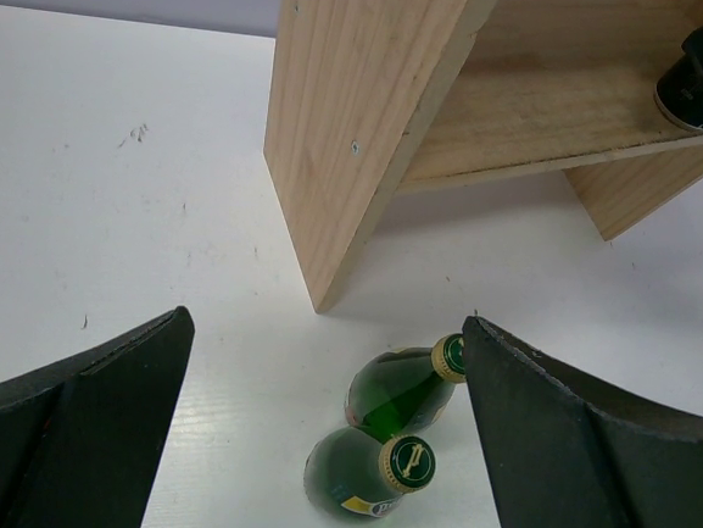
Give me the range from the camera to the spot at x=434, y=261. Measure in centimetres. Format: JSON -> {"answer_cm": 52}
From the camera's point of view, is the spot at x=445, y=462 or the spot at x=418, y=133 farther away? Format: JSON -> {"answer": "spot at x=445, y=462"}
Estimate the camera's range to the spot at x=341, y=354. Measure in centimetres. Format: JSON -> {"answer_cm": 45}
